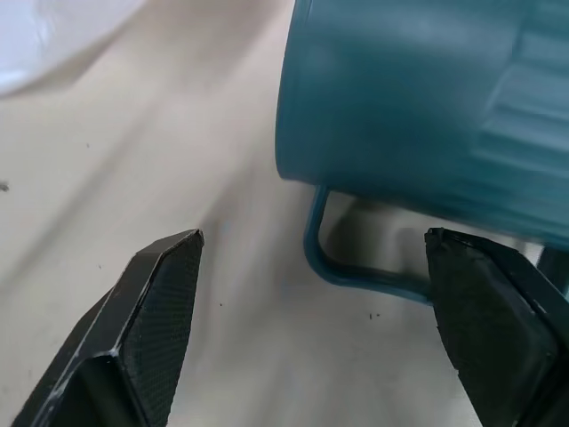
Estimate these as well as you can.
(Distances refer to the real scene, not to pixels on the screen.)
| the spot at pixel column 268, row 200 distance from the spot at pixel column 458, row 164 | 0.062 metres |
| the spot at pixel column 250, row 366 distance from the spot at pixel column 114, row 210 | 0.068 metres |
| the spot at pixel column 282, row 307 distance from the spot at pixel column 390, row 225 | 0.043 metres |
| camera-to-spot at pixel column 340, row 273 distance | 0.104 metres |
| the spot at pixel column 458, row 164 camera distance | 0.069 metres |
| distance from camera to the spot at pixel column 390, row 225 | 0.111 metres |
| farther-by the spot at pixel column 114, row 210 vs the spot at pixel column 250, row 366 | 0.020 metres |
